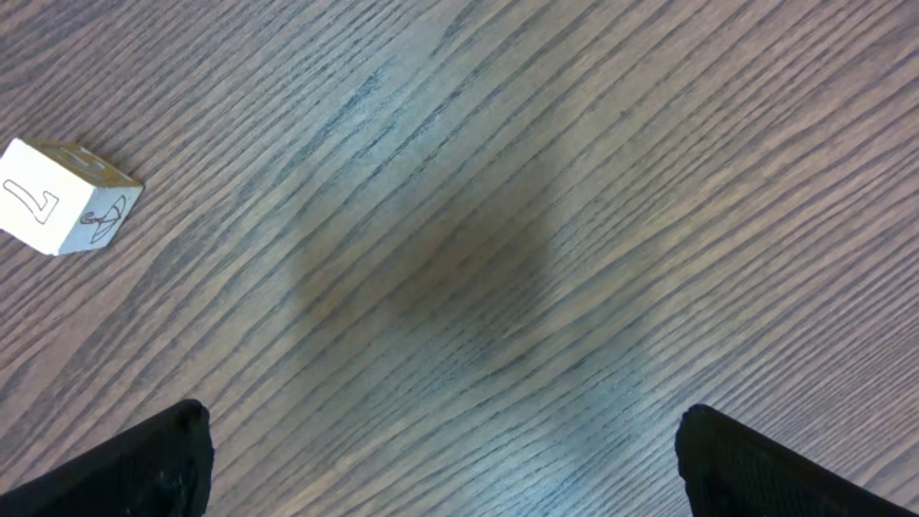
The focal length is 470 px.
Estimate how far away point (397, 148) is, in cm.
19.1
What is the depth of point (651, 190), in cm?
19.9
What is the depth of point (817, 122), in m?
0.198
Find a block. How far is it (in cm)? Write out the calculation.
Pixel: (68, 196)
Edges: (28, 243), (87, 150)
Apparent span = sqrt((87 - 28)^2 + (243 - 150)^2) = 110 px
Actual span ≈ 4.1 cm
Depth = focal length * actual span / apparent span = 470 * 4.1 / 110 = 17.5 cm
